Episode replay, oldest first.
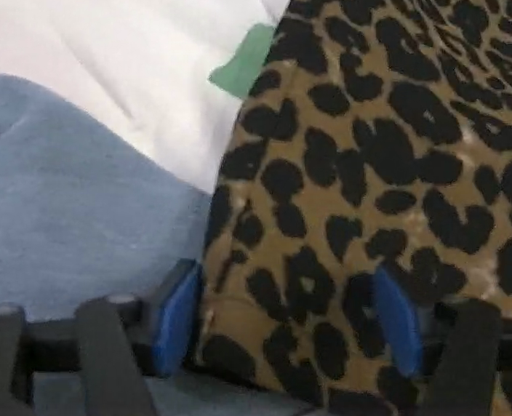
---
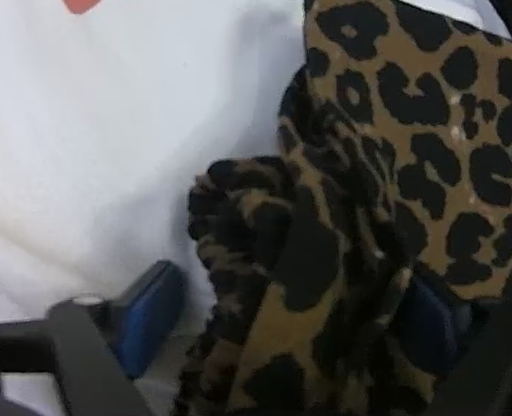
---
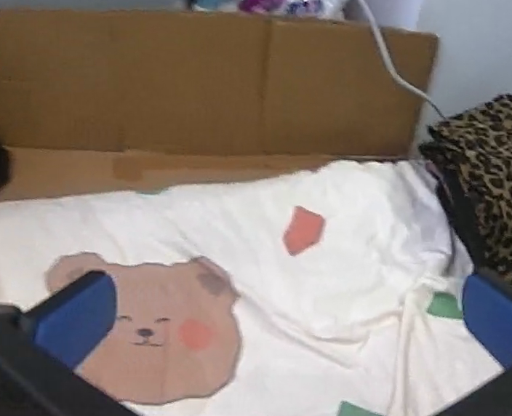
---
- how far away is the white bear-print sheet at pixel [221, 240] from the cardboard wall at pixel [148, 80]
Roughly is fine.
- My estimate is 25 centimetres.
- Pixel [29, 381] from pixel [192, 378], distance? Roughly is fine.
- Roughly 46 centimetres in a straight line.
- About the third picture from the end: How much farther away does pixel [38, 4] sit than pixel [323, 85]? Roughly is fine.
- 3 centimetres more distance.
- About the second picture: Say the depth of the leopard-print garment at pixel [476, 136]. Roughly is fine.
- Approximately 18 centimetres.
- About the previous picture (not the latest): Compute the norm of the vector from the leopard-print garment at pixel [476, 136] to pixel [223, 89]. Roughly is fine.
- Estimated: 9 centimetres.
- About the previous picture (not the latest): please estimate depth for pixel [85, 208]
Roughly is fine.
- 15 centimetres from the camera.
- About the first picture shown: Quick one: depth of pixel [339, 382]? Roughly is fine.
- Somewhere near 14 centimetres.
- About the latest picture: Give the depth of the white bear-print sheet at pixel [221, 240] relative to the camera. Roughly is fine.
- 65 centimetres.
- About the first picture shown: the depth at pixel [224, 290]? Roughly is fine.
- Somewhere near 14 centimetres.
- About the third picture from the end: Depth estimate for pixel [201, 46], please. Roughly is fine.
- I'd estimate 21 centimetres.
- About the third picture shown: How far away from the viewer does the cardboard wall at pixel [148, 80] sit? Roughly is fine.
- Its depth is about 73 centimetres.
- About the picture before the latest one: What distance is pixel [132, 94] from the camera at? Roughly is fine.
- 17 centimetres from the camera.
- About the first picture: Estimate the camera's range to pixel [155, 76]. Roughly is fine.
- It's roughly 20 centimetres from the lens.
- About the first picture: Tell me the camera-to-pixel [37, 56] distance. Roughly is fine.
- Roughly 20 centimetres.
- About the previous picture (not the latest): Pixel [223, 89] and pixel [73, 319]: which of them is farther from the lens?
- Looks like pixel [223, 89].
